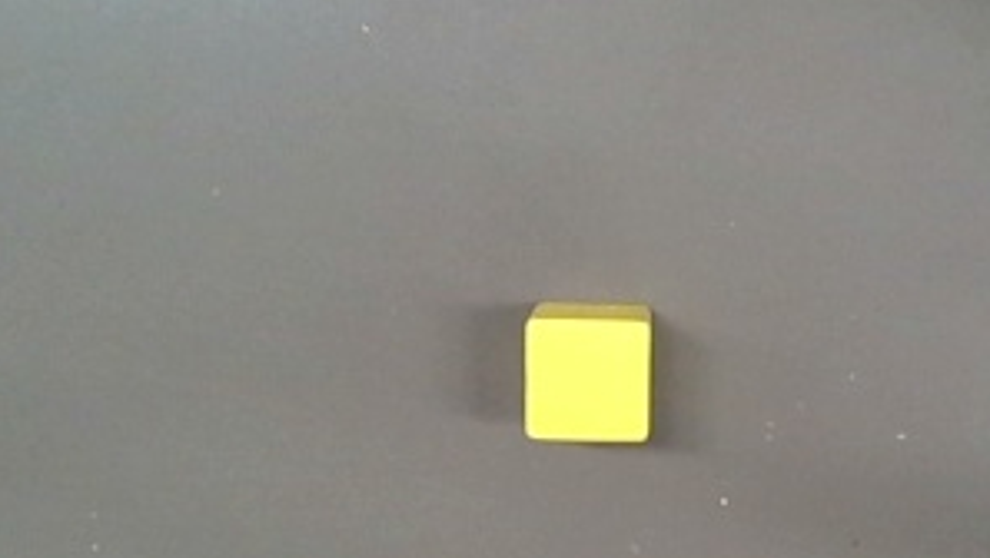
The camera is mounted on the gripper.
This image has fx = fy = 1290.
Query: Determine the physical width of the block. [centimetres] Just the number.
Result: 4.8
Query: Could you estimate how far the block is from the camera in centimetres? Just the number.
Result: 50.6
